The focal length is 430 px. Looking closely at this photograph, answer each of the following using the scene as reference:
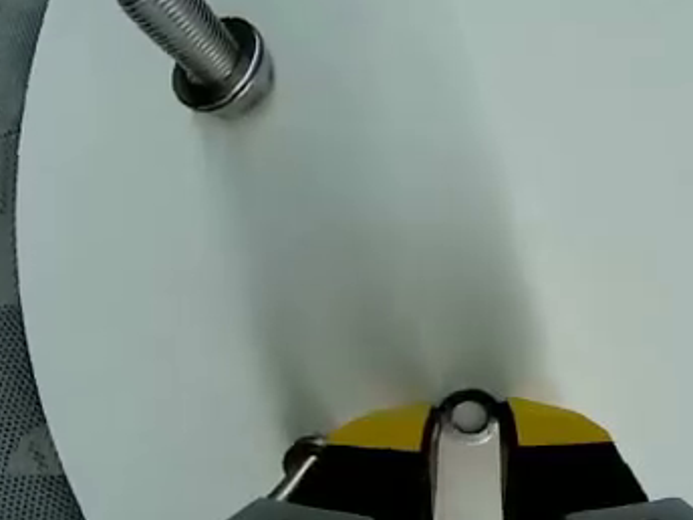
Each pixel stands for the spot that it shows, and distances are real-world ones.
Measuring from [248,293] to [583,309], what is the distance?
10.9 centimetres

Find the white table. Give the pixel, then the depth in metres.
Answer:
[685,140], 0.111 metres

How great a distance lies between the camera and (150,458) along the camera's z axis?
0.492 feet

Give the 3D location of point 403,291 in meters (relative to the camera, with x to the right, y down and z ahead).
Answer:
(0.018, 0.010, 0.131)

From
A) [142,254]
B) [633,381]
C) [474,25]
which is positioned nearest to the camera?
[633,381]

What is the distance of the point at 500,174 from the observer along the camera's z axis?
0.415ft

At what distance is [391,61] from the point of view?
138 millimetres

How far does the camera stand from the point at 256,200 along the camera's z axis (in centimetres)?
14.5

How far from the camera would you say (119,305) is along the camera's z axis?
15.6 cm

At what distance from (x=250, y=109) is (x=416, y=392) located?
4.46 inches

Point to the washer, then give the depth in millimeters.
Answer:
(470, 416), 120 millimeters

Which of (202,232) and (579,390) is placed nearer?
(579,390)

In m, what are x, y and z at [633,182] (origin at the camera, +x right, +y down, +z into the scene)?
(0.094, -0.025, 0.116)

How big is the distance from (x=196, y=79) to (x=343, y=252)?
0.258ft

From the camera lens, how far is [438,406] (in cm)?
12.4

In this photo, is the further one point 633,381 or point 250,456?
point 250,456

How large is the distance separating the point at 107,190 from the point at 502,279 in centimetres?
16.1

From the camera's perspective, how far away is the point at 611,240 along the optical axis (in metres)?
0.117

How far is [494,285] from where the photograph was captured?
0.125 metres
